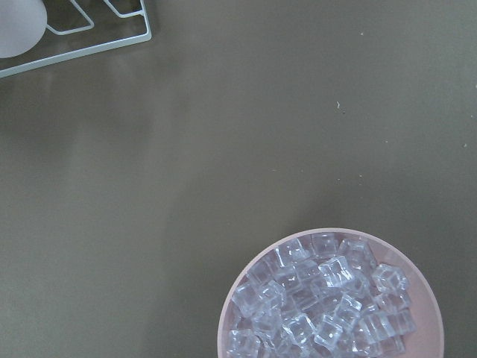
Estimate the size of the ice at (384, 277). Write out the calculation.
Physical span ≈ 2.8 cm
Endpoints: (373, 280), (404, 274)
Span in the image = √((404 - 373)² + (280 - 274)²) = 32 px
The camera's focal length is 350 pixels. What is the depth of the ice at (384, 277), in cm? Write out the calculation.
Depth = focal length · physical span / span in the image = 350 · 2.8 / 32 = 30.6 cm
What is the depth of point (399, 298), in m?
0.333
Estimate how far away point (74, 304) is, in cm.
39.2
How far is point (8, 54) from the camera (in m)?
0.304
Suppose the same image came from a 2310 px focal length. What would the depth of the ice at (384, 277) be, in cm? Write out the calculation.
Depth = focal length · physical span / span in the image = 2310 · 2.8 / 32 = 202.1 cm
